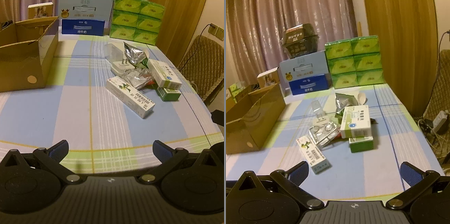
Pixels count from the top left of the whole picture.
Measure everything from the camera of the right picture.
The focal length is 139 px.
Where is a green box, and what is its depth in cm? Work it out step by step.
Position in the image: (361, 143)
Edges: (349, 146), (373, 142)
Size in pixels = √((373 − 349)² + (146 − 142)²) = 24 px
True size ≈ 5.7 cm
Distance from the camera = focal length × true size / size in pixels = 139 × 5.7 / 24 = 33.0 cm
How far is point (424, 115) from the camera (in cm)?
97.8
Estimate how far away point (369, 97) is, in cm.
57.5
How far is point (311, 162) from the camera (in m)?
0.295
